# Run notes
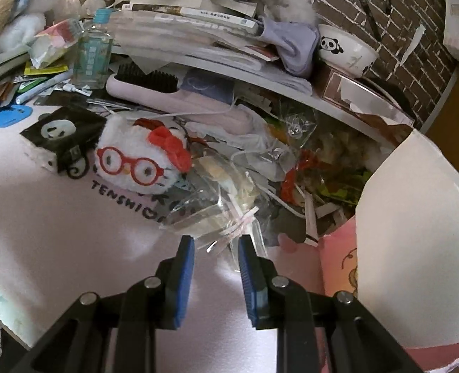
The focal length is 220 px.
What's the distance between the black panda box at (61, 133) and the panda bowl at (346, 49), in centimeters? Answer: 36.6
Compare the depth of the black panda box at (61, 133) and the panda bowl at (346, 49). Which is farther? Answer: panda bowl
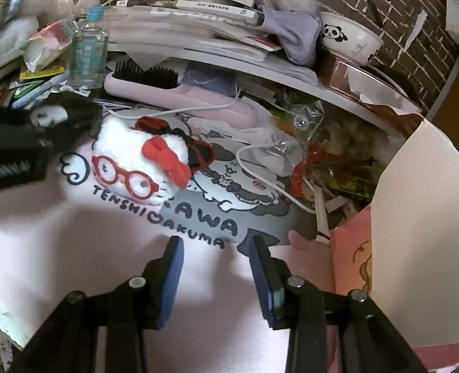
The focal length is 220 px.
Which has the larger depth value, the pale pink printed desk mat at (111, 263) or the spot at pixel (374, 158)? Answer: spot at pixel (374, 158)
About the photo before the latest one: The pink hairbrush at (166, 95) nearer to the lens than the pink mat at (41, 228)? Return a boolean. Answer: false
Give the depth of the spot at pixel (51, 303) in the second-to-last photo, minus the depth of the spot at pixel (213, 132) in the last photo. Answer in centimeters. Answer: -16.6
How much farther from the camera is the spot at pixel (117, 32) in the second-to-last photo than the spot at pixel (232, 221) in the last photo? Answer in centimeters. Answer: 7.2
